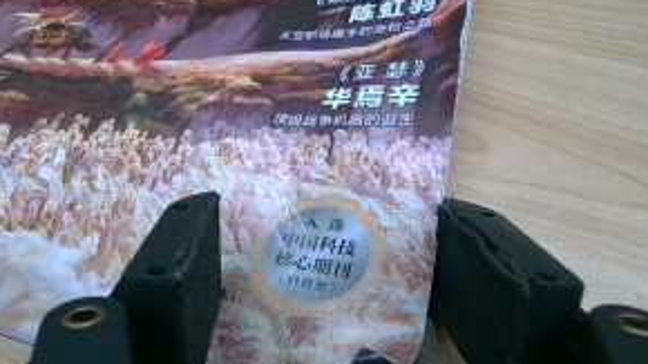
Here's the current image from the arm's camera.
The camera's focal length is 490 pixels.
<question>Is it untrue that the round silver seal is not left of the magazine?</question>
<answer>no</answer>
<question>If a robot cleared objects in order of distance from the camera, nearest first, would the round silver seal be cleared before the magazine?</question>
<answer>yes</answer>
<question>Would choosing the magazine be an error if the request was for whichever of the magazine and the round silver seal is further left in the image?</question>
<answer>no</answer>
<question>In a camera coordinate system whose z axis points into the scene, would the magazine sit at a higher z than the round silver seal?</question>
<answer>yes</answer>
